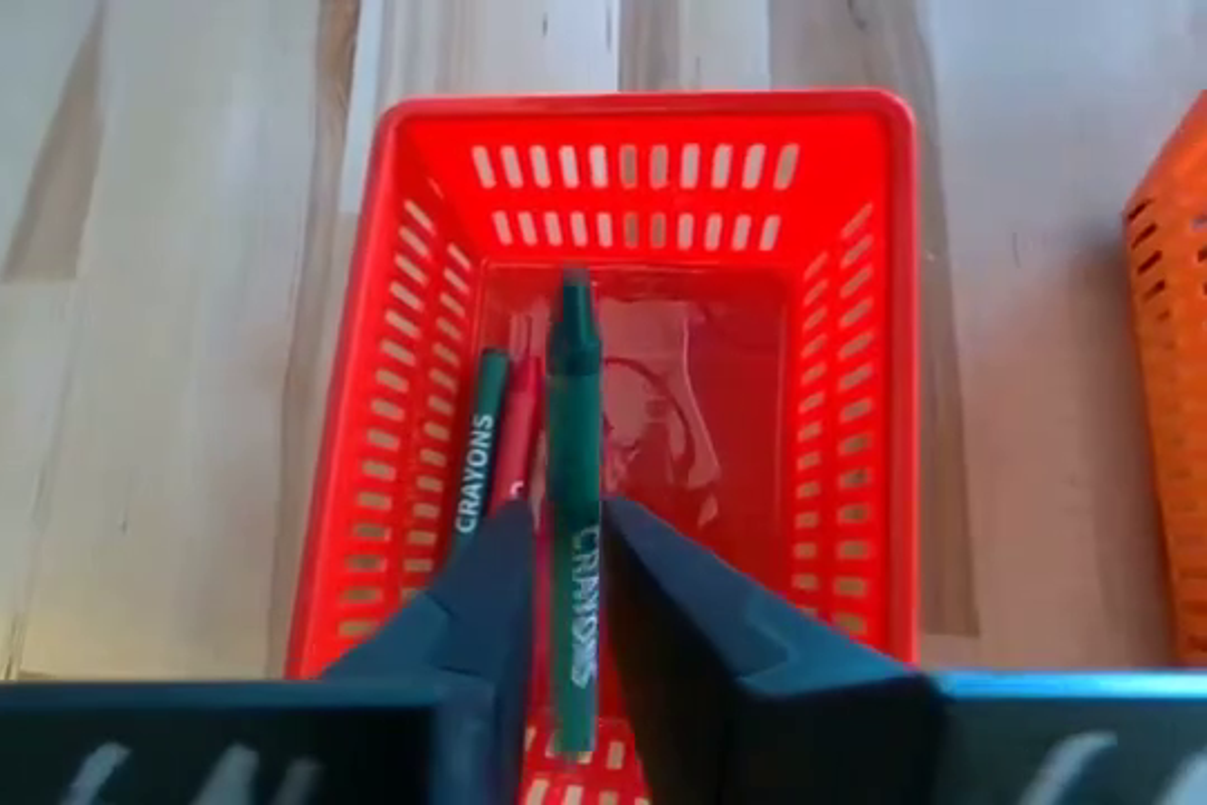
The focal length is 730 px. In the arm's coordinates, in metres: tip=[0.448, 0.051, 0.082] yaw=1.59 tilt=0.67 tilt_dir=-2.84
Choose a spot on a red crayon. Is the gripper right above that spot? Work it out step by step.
Red crayon: at (519, 430)
Spot straight below the gripper: (617, 560)
Gap right in the picture ≈ -0.024 m
Gap up in the picture ≈ 0.034 m
Picture right, in the arm's axes = (cos(yaw), sin(yaw)) = (cos(1.59), sin(1.59)) = (-0.019, 1.000)
Picture up, in the arm's axes = (-sin(yaw), cos(yaw)) = (-1.000, -0.019)
Move = gap right · picture right + gap up · picture up = -0.024 · (-0.019, 1.000) + 0.034 · (-1.000, -0.019) = (-0.034, -0.025) m
New position = tip + move = (0.448, 0.051) + (-0.034, -0.025) = (0.414, 0.026) m
Length of the move = √((-0.034)² + (-0.025)²) = 0.042 m
Lined up (within 0.02 m)? 0.042 ≥ 0.02, so no
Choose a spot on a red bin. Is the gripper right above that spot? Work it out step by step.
Red bin: at (626, 381)
Spot straight below the gripper: (617, 560)
Gap right in the picture ≈ 0.005 m
Gap up in the picture ≈ 0.047 m
Picture right, in the arm's axes = (cos(yaw), sin(yaw)) = (cos(1.59), sin(1.59)) = (-0.019, 1.000)
Picture up, in the arm's axes = (-sin(yaw), cos(yaw)) = (-1.000, -0.019)
Move = gap right · picture right + gap up · picture up = 0.005 · (-0.019, 1.000) + 0.047 · (-1.000, -0.019) = (-0.047, 0.004) m
New position = tip + move = (0.448, 0.051) + (-0.047, 0.004) = (0.401, 0.055) m
Length of the move = √((-0.047)² + 0.004²) = 0.047 m
Lined up (within 0.02 m)? 0.047 ≥ 0.02, so no
